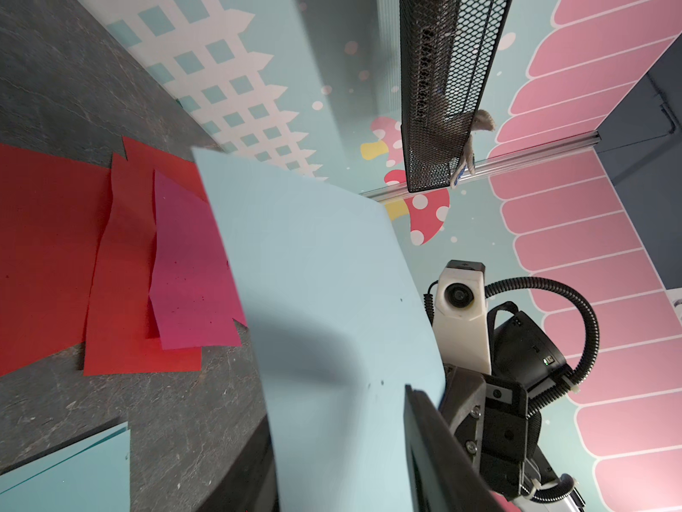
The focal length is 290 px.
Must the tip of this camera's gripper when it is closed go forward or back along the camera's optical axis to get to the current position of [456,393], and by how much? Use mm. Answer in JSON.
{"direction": "forward", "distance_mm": 106}

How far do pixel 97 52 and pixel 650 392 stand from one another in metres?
1.17

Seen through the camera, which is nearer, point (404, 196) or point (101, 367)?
point (101, 367)

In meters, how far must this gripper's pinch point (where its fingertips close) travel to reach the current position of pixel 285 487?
0.03

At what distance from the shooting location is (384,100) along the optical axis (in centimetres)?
56.2

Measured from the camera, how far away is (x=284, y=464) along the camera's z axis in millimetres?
73

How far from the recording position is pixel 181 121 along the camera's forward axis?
434 mm

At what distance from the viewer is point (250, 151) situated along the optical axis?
62.4 cm

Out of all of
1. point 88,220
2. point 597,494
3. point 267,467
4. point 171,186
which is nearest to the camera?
point 267,467

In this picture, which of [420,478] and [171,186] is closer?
[420,478]

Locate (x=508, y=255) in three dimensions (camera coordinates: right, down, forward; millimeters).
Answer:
(476, -2, 798)

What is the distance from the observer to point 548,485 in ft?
0.98

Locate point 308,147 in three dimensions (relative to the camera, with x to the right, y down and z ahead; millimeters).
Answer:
(-73, -234, 652)

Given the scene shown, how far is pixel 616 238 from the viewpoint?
0.75 m

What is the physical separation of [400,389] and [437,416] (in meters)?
0.06

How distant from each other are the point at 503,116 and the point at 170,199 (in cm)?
72.2

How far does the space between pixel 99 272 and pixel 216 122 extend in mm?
366

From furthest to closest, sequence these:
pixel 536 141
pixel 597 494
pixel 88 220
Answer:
pixel 536 141 → pixel 597 494 → pixel 88 220

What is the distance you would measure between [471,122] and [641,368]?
0.76 metres

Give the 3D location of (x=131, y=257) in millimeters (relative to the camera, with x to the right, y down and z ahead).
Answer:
(-215, 1, 298)

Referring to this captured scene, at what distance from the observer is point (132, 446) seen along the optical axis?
0.26m

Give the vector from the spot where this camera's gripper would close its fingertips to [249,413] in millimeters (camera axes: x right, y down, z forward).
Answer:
(-144, 183, 360)

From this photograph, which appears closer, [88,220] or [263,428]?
[263,428]

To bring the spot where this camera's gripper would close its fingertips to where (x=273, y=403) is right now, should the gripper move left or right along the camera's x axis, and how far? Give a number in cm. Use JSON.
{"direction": "left", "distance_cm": 2.0}

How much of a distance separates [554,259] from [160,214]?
912 millimetres

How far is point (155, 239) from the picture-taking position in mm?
335

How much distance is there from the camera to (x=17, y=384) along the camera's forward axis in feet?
0.65
